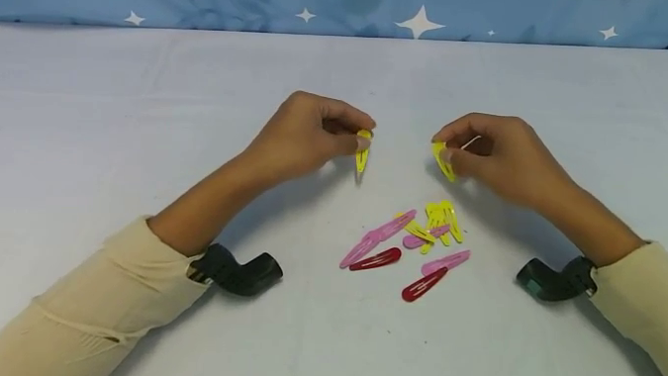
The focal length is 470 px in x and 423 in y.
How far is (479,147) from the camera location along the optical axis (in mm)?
439

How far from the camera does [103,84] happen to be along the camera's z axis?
535 millimetres

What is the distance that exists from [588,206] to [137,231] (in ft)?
1.09

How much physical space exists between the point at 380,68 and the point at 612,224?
339 millimetres

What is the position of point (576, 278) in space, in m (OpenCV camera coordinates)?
(0.194, 0.081, 0.365)

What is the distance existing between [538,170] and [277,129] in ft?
0.70

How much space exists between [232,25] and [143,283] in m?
0.39

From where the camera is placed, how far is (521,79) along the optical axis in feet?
1.80

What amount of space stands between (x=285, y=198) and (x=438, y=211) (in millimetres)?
150

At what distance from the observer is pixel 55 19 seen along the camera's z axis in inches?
23.15

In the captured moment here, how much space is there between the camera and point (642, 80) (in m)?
0.53

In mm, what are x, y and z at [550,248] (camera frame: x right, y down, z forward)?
(200, 62, 419)

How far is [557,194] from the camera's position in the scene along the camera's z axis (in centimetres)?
34.8

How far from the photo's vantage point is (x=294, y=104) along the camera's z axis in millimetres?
391

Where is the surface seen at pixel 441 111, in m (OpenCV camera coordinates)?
(0.124, -0.098, 0.521)

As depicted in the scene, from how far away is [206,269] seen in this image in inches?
14.68

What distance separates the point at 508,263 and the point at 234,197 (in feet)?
0.80

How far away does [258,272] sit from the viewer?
0.39 meters
